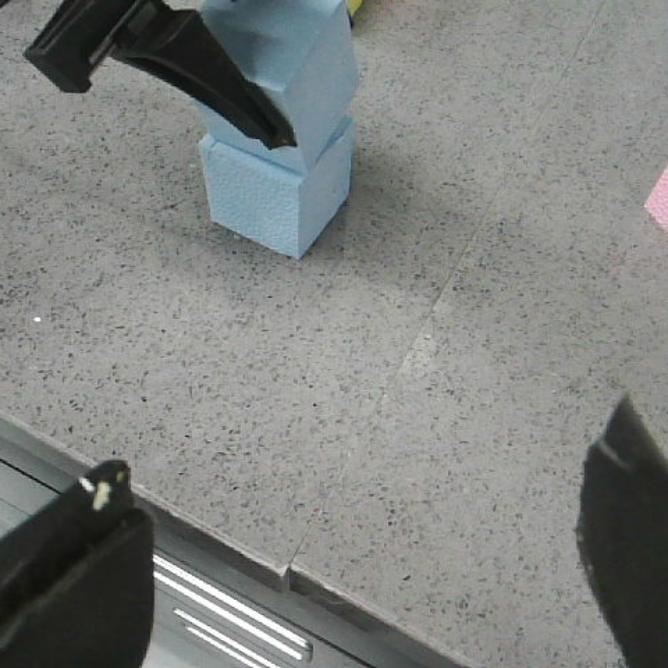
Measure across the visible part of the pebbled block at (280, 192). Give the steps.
Actual size ≈ 7.9 cm
Opposite edges: (209, 201), (348, 185)
Apparent size = √((348 − 209)² + (201 − 185)²) = 140 px
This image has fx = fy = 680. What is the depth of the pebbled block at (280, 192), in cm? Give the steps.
Distance from the camera = focal length × actual size / apparent size = 680 × 7.9 / 140 = 38.4 cm
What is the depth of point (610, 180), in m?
0.44
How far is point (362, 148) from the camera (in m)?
0.45
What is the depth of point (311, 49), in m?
0.30
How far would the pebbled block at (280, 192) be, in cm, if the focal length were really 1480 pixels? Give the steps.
Distance from the camera = focal length × actual size / apparent size = 1480 × 7.9 / 140 = 83.5 cm
